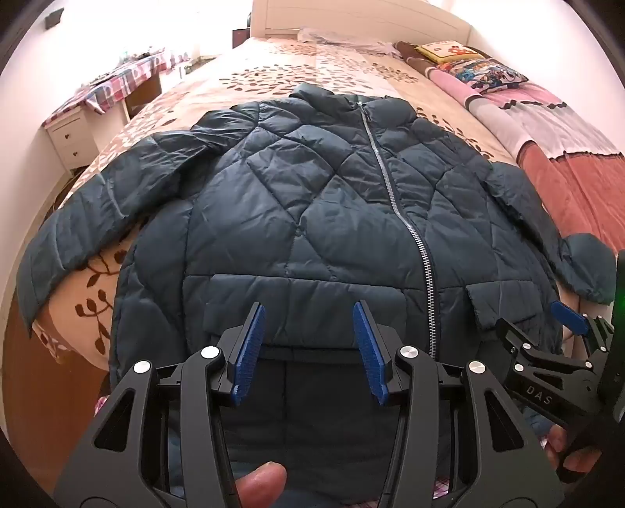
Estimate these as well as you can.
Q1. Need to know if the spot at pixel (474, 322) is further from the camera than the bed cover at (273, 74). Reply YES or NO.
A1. NO

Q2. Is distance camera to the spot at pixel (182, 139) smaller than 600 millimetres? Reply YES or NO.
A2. YES

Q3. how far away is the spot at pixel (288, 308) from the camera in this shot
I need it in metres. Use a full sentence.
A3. The camera sees the spot at pixel (288, 308) at a depth of 0.16 metres.

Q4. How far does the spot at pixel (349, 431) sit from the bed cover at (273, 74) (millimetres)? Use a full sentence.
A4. The Euclidean distance from the bed cover at (273, 74) to the spot at pixel (349, 431) measures 802 millimetres.

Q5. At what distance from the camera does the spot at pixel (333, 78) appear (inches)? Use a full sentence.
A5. The spot at pixel (333, 78) is at a depth of 23 inches.

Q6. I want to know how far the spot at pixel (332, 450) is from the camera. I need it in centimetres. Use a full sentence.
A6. Measured from the camera, the spot at pixel (332, 450) is 16 centimetres away.

